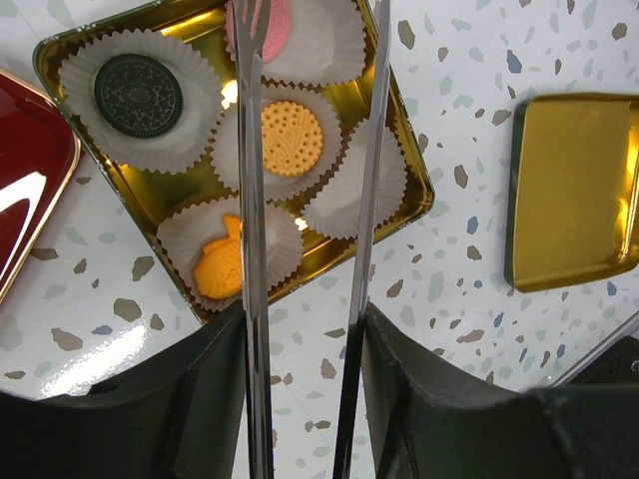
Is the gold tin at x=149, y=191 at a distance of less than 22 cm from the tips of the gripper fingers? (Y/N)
Y.
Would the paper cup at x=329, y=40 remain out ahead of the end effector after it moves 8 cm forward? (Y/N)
Y.
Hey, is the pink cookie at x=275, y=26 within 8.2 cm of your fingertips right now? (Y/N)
N.
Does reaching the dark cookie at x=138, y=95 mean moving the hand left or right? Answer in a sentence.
To reach the dark cookie at x=138, y=95, the hand has to go left.
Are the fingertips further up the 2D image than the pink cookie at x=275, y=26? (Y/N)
N.
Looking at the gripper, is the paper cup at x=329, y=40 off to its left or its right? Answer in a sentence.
To bring the tool in line with the paper cup at x=329, y=40, nudge it right.
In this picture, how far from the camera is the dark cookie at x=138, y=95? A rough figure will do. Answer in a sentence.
In this image, the depth of the dark cookie at x=138, y=95 is roughly 22 cm.
